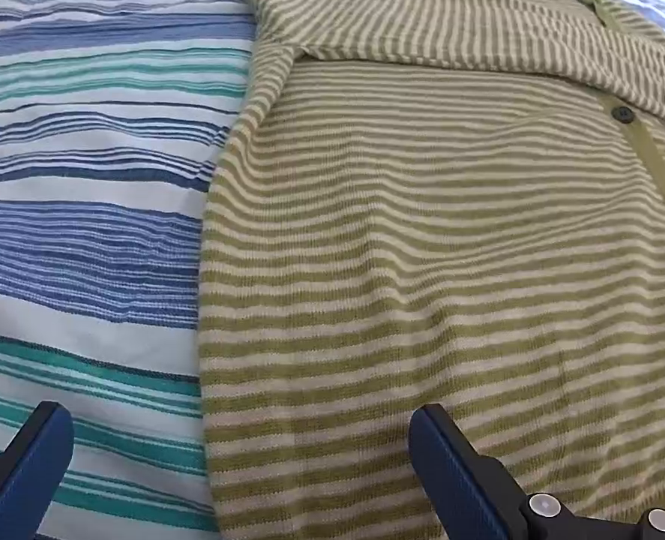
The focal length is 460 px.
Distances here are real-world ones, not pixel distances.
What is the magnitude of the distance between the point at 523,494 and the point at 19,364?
0.468ft

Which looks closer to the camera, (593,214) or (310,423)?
(310,423)

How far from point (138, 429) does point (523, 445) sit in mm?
110

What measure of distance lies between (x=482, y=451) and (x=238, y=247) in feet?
0.318

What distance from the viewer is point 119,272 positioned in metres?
0.140

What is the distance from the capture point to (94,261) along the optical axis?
142 millimetres

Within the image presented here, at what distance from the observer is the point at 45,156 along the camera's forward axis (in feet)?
0.573

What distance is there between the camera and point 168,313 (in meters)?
0.134

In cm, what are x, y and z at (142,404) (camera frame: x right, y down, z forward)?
(-5.3, 3.9, 11.9)

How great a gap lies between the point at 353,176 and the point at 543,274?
78 millimetres

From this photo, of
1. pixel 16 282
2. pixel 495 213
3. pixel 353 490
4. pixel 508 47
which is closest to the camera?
pixel 353 490

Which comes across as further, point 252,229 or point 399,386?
point 252,229

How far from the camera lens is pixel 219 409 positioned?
11.8 cm

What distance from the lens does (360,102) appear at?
0.677ft

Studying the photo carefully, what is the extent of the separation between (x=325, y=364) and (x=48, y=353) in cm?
8.5

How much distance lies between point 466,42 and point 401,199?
0.164m

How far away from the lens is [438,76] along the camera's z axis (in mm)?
231

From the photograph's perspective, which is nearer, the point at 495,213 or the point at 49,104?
the point at 495,213

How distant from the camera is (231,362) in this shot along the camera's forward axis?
12.4 cm

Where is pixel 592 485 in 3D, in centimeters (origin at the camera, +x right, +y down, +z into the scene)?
(8.2, 6.2, 11.3)

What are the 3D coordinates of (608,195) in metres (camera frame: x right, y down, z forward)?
(0.128, -0.033, 0.183)

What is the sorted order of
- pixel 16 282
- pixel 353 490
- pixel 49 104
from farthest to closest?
pixel 49 104 > pixel 16 282 > pixel 353 490

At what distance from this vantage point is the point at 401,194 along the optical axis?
0.168 meters
